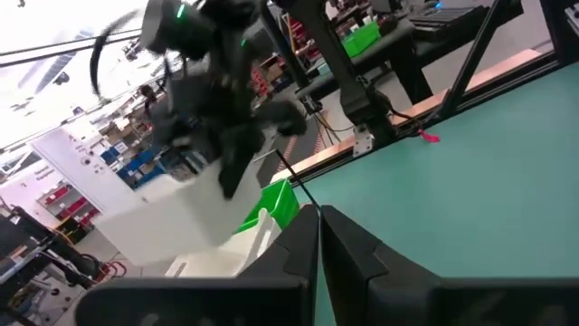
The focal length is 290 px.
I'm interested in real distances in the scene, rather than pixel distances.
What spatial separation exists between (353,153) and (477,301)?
0.75 metres

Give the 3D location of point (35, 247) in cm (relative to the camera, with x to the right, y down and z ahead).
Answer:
(-246.0, 78.4, 278.2)

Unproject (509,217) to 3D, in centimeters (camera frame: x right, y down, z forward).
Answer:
(28.1, 6.7, 37.4)

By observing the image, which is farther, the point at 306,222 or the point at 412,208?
the point at 412,208

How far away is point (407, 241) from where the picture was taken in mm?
445

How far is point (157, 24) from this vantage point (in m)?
0.29

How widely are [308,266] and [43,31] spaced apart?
457.8 centimetres

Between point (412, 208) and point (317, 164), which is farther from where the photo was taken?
point (317, 164)

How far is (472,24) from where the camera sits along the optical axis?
86.0 centimetres

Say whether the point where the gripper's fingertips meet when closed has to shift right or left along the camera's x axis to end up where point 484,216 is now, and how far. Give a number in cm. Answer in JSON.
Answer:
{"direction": "right", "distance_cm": 25.3}

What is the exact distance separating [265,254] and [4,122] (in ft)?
16.86

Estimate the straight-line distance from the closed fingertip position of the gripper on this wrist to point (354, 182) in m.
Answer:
0.57

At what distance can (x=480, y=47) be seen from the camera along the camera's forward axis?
552mm

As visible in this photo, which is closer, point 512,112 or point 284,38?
point 512,112

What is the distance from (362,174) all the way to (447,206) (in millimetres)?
240

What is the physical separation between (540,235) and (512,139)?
20.2cm

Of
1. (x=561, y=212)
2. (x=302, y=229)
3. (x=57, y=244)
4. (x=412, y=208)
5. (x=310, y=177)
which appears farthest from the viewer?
(x=57, y=244)

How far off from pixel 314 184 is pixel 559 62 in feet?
1.81

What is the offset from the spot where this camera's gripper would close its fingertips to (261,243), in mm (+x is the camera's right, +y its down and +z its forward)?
(-56, 95, 322)

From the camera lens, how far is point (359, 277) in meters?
0.06

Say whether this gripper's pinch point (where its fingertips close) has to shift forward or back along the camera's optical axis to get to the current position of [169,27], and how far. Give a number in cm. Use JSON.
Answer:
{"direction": "forward", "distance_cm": 18.5}

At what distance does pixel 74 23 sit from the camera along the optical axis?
3469 millimetres

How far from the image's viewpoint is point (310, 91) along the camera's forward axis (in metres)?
1.14

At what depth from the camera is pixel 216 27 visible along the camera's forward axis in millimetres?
346

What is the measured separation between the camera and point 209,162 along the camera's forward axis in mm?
329

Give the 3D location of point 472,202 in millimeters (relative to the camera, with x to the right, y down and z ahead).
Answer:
(266, 54, 429)

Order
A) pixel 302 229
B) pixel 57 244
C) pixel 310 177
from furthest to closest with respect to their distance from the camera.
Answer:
pixel 57 244 > pixel 310 177 > pixel 302 229
